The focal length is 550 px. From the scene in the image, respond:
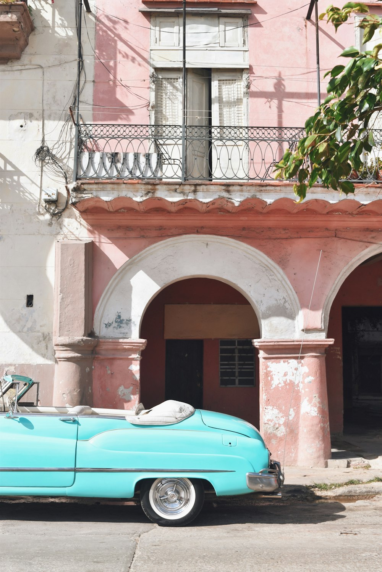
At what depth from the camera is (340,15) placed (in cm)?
488

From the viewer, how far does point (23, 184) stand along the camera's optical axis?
8.88 meters

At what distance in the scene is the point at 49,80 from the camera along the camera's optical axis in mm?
9156

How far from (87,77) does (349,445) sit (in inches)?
315

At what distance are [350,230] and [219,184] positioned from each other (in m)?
2.35

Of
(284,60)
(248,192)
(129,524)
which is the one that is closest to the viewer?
(129,524)

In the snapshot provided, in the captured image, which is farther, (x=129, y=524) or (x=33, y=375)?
(x=33, y=375)

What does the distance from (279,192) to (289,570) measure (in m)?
5.37

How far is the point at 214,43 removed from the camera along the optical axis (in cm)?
961

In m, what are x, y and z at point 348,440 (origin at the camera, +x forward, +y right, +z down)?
(10.50, 3.03, 2.98)

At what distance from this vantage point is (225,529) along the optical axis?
5.27m

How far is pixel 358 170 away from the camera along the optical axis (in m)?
4.94

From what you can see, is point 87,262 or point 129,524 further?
point 87,262

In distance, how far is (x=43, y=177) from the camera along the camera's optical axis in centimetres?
892

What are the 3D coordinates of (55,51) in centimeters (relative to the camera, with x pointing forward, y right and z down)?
(923, -230, -397)

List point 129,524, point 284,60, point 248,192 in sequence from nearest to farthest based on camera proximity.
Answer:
point 129,524, point 248,192, point 284,60

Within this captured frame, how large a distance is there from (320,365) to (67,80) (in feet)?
20.6

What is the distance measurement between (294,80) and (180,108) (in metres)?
2.07

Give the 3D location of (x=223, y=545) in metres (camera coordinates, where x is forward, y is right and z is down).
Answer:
(4.75, 0.28, 2.26)

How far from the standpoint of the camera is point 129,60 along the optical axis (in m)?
9.42

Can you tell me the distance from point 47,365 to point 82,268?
64.0 inches

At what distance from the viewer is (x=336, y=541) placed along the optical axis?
4.91 metres

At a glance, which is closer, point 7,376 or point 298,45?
point 7,376
